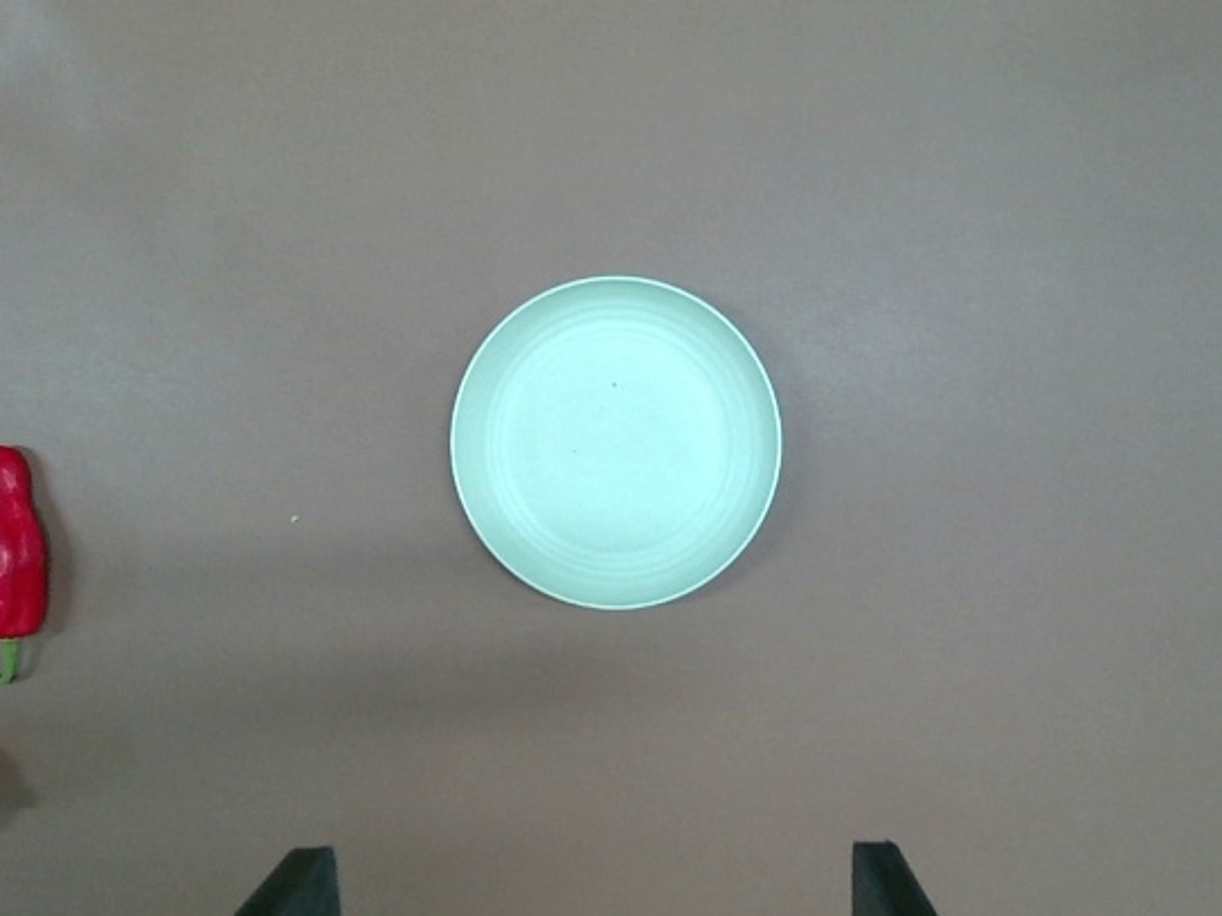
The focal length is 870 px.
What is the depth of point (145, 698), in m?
0.646
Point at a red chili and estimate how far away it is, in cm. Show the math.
Location: (10, 552)
Edge pixels: (9, 448), (9, 680)
Apparent size = 680 - 448 = 232 px
True size: about 17.3 cm
Depth = focal length * true size / apparent size = 870 * 17.3 / 232 = 64.9 cm
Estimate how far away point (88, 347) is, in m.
0.615
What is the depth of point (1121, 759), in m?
0.636
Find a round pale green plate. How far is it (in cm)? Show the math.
Location: (615, 415)
Edge pixels: (615, 277), (615, 608)
Apparent size = 608 - 277 = 331 px
True size: about 22.6 cm
Depth = focal length * true size / apparent size = 870 * 22.6 / 331 = 59.4 cm
